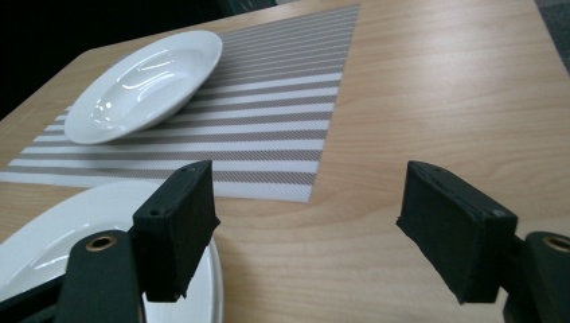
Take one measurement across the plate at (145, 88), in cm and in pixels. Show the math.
True size ≈ 20.1 cm
Edges: (66, 135), (220, 43)
Size in the image = √((220 - 66)² + (135 - 43)²) = 179 px
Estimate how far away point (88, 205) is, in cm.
20.7
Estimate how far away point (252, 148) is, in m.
0.263
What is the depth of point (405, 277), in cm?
15.7
